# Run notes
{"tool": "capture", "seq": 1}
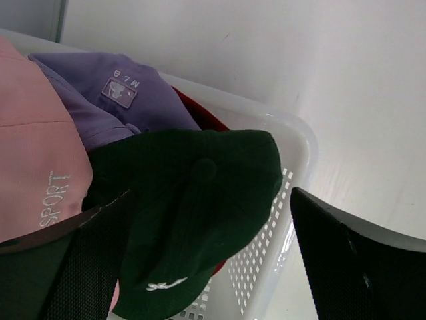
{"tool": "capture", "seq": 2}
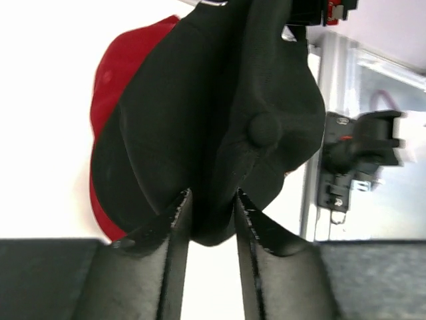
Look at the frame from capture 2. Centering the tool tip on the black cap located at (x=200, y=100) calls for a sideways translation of 7 millimetres left.
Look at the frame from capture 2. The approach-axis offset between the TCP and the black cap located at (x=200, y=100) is 46 millimetres.
